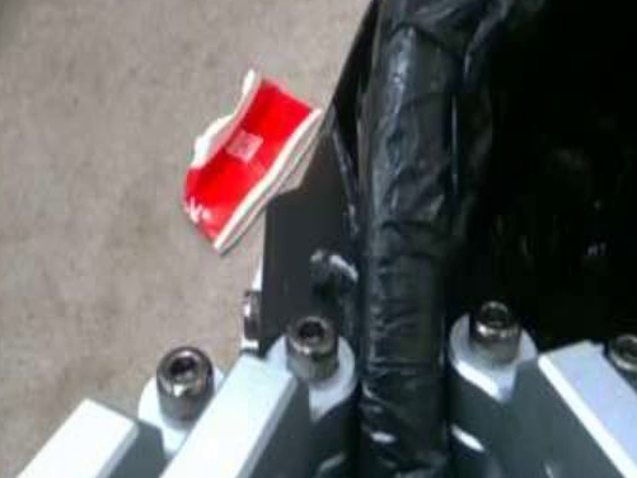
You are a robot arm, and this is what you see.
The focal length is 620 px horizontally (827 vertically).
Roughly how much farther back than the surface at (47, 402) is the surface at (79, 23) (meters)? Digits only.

0.271

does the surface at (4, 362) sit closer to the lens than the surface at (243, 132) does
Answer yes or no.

yes

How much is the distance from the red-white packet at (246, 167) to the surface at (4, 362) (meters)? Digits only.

0.261

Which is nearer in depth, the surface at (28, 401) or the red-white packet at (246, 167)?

surface at (28, 401)

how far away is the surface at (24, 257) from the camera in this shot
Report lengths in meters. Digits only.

0.604

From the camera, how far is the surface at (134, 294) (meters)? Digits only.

0.571

